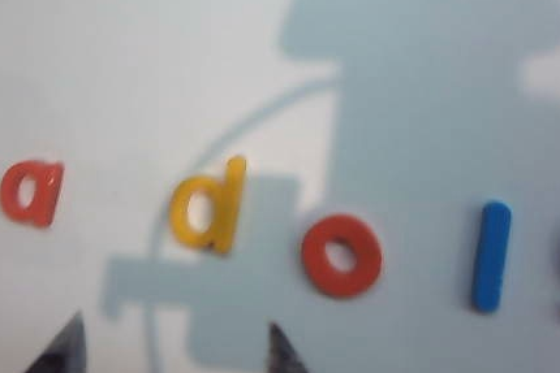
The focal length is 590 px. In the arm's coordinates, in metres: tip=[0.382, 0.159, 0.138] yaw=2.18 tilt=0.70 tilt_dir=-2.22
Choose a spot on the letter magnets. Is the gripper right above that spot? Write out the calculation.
Letter magnets: pixel (209, 204)
Where the gripper would land: (282, 253)
Error right in the image ≈ -0.025 m
Error up in the image ≈ 0.015 m
Image right, in the arm's axes = (cos(yaw), sin(yaw)) = (cos(2.18), sin(2.18)) = (-0.572, 0.820)
Image up, in the arm's axes = (-sin(yaw), cos(yaw)) = (-0.820, -0.572)
Move = error right × image right + error up × image up = -0.025 × (-0.572, 0.820) + 0.015 × (-0.820, -0.572) = (0.002, -0.029) m
Goal = tip + move = (0.382, 0.159) + (0.002, -0.029) = (0.384, 0.130) m
Distance to move = √(0.002² + (-0.029)²) = 0.029 m
Lined up (within 0.02 m)? 0.029 ≥ 0.02, so no
